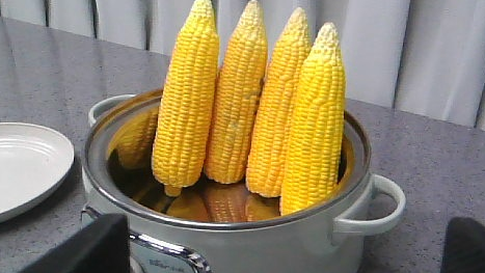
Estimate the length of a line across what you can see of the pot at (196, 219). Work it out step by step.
Physical size ≈ 21.6 cm
Endpoints: (85, 206), (362, 240)
Size in the image = √((362 - 85)² + (240 - 206)²) = 279 px
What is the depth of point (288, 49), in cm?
47.4
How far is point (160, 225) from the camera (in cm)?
34.3
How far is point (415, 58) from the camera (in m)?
0.771
